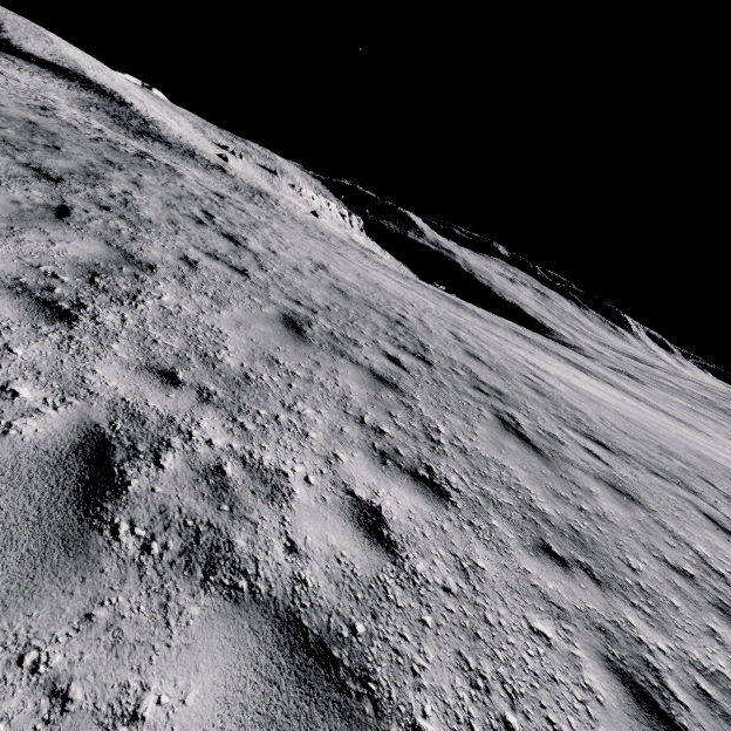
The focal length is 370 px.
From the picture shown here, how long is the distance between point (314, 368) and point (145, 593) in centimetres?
345

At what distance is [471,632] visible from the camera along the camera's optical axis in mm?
2482

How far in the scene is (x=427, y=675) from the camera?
210 centimetres

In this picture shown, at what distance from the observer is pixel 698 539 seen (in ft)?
18.2

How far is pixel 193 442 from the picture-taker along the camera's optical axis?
2.94 metres

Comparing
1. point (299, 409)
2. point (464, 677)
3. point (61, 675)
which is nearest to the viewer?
point (61, 675)

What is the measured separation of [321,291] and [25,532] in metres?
7.71

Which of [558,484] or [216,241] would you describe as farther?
[216,241]

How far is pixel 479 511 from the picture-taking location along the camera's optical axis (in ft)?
12.5

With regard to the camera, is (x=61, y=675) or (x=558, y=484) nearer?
(x=61, y=675)

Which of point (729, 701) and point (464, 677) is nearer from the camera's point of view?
point (464, 677)

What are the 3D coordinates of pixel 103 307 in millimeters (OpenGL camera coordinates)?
(-2886, 641, -4155)

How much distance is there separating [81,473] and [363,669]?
1.98m

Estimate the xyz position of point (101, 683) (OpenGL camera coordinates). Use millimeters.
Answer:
(-1053, -1268, -1507)

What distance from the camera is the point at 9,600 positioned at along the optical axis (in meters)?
1.61

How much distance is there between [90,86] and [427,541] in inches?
4244

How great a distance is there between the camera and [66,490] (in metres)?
2.15

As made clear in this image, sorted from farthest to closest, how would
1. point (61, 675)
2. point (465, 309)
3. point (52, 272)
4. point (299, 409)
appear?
point (465, 309)
point (52, 272)
point (299, 409)
point (61, 675)

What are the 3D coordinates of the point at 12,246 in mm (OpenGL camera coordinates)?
(-4178, 1409, -4462)

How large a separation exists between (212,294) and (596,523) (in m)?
6.22

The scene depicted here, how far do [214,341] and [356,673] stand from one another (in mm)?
3696

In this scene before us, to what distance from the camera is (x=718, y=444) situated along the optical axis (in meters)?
35.8

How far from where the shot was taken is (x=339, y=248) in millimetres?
46974
